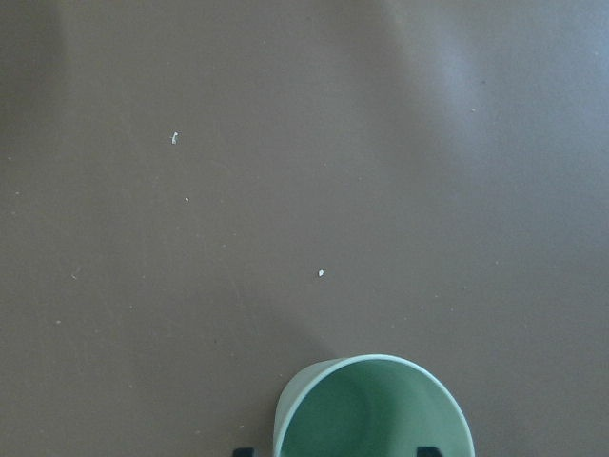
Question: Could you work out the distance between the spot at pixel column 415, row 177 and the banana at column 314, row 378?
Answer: I'd need a view that shows the banana, and this one doesn't.

Question: Any cup in view? (Y/N)
Answer: Y

